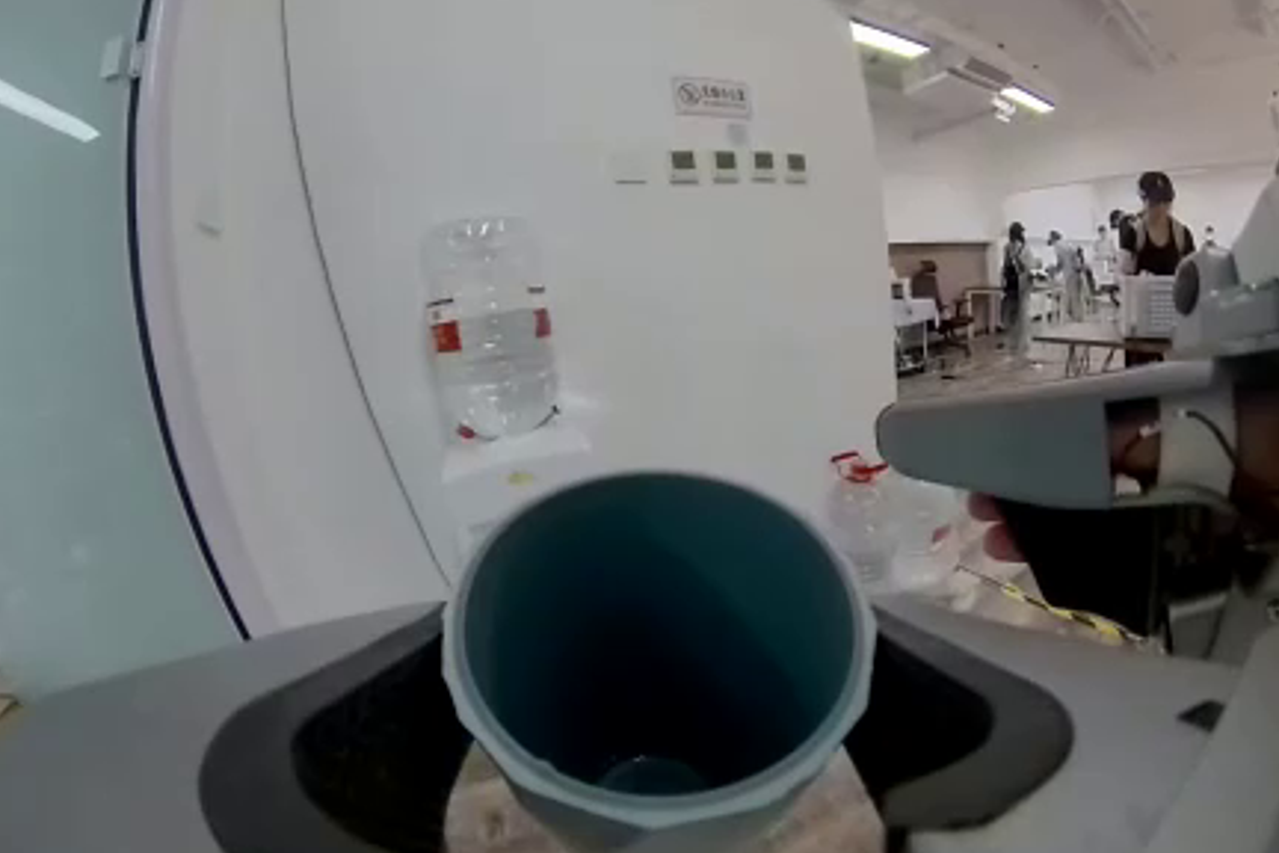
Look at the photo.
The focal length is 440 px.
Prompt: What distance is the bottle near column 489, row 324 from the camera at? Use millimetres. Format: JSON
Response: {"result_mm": 842}

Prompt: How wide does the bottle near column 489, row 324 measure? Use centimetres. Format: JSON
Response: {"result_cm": 24.0}

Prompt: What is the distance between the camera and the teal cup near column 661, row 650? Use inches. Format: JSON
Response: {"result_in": 4.1}

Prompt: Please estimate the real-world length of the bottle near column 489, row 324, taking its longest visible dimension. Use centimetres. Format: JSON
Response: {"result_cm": 44.3}

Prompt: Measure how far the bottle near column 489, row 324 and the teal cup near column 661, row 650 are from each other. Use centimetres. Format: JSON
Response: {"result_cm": 82.3}

